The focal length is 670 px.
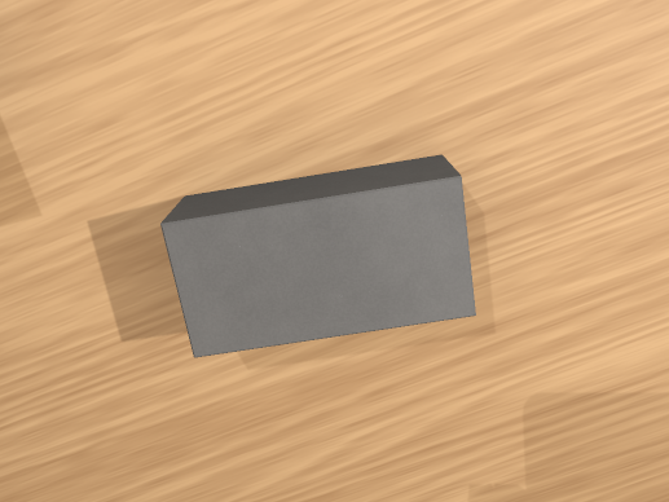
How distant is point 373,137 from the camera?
0.746 feet

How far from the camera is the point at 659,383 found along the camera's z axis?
0.258 m

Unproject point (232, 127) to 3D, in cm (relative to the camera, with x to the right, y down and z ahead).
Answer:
(-3.4, -4.2, 22.6)

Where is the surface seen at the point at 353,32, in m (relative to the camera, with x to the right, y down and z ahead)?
(0.006, -0.071, 0.217)

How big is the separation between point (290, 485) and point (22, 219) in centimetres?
14.4

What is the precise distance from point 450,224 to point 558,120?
61mm

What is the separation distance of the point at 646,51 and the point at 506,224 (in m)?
0.072

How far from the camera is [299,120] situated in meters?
0.226

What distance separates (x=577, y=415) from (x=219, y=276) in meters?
0.153

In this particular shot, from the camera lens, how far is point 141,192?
233mm

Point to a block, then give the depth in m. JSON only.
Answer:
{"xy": [321, 256], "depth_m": 0.202}

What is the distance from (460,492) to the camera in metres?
0.272

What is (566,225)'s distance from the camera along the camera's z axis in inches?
9.36

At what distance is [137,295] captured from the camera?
245 millimetres

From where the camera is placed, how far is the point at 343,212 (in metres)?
0.198
